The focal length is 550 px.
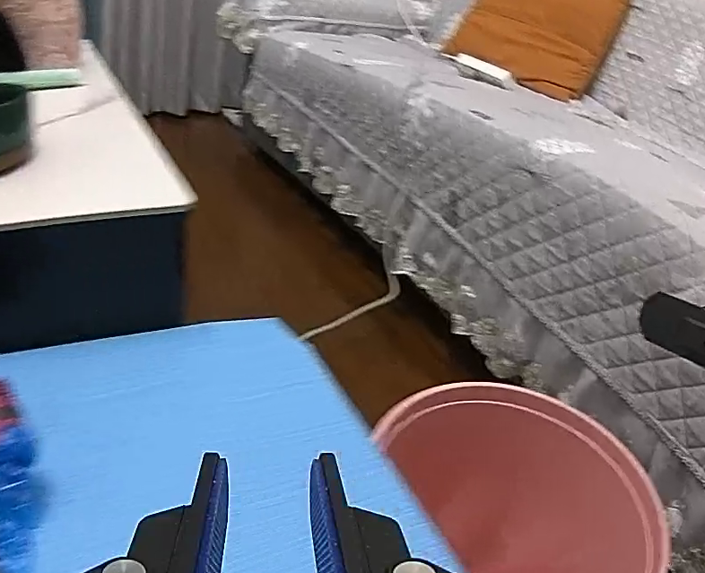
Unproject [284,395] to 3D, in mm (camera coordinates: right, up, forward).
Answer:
(-44, -72, 360)

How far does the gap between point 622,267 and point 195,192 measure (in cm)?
113.3

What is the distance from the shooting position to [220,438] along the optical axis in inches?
12.38

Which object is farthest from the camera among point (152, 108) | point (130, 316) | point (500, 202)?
point (152, 108)

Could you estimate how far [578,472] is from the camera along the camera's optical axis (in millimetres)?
447

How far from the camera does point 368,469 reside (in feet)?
1.041

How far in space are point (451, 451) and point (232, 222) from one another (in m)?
0.969

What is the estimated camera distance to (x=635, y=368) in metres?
0.623

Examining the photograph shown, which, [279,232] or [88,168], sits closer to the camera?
[88,168]

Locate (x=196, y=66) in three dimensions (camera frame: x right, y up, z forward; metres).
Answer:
(-0.601, 0.903, 2.055)

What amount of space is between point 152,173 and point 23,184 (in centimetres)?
10.1

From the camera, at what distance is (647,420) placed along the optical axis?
1.986 feet

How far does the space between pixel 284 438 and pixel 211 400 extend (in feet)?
0.184

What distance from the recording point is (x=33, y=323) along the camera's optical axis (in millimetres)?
337

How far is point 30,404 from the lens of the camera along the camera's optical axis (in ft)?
0.981

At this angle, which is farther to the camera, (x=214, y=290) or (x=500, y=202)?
(x=214, y=290)

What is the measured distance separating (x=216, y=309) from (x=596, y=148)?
71.6cm

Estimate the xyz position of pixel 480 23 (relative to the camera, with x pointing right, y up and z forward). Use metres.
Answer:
(0.396, 0.772, 1.473)

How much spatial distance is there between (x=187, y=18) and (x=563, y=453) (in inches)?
80.89

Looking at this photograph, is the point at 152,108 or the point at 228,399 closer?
the point at 228,399

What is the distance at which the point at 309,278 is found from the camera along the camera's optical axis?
1.141m

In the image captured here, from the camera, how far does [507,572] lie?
49.8 cm

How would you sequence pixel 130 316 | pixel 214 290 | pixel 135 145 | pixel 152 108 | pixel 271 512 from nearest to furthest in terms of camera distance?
pixel 271 512 < pixel 130 316 < pixel 135 145 < pixel 214 290 < pixel 152 108
